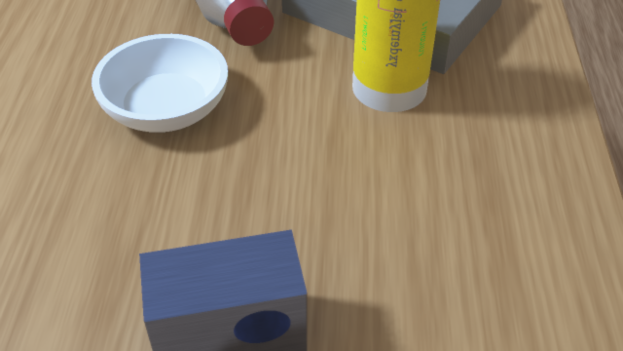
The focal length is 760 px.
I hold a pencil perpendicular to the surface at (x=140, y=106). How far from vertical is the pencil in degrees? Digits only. 0
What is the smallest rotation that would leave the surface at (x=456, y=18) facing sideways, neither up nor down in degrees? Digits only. 89
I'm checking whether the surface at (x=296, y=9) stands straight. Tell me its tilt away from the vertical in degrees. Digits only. 0
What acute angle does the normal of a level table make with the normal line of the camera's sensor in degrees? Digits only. 43
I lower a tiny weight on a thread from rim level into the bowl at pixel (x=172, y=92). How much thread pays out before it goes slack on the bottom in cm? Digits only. 2.0
